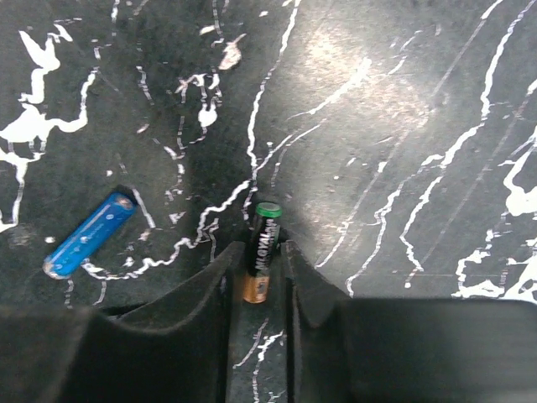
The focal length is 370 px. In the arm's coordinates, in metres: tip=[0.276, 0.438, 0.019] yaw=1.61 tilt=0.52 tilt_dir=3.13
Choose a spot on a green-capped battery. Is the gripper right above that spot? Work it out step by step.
Green-capped battery: pixel (264, 235)
Spot straight below the gripper: (260, 248)
Offset right in the picture ≈ 0.002 m
Offset up in the picture ≈ 0.007 m
Picture right, in the arm's axes = (cos(yaw), sin(yaw)) = (cos(1.61), sin(1.61)) = (-0.039, 0.999)
Picture up, in the arm's axes = (-sin(yaw), cos(yaw)) = (-0.999, -0.039)
Move = offset right · picture right + offset up · picture up = 0.002 · (-0.039, 0.999) + 0.007 · (-0.999, -0.039) = (-0.007, 0.002) m
Target = tip + move = (0.276, 0.438) + (-0.007, 0.002) = (0.269, 0.440) m
Length of the move = √((-0.007)² + 0.002²) = 0.007 m
Lined up (within 0.02 m)? 0.007 < 0.02, so yes
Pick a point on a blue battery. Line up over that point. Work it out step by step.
Blue battery: pixel (112, 214)
Spot straight below the gripper: (260, 248)
Offset right in the picture ≈ -0.054 m
Offset up in the picture ≈ 0.019 m
Picture right, in the arm's axes = (cos(yaw), sin(yaw)) = (cos(1.61), sin(1.61)) = (-0.039, 0.999)
Picture up, in the arm's axes = (-sin(yaw), cos(yaw)) = (-0.999, -0.039)
Move = offset right · picture right + offset up · picture up = -0.054 · (-0.039, 0.999) + 0.019 · (-0.999, -0.039) = (-0.017, -0.055) m
Target = tip + move = (0.276, 0.438) + (-0.017, -0.055) = (0.259, 0.383) m
Length of the move = √((-0.017)² + (-0.055)²) = 0.058 m
Lined up before moving (within 0.02 m)? 0.058 ≥ 0.02, so no
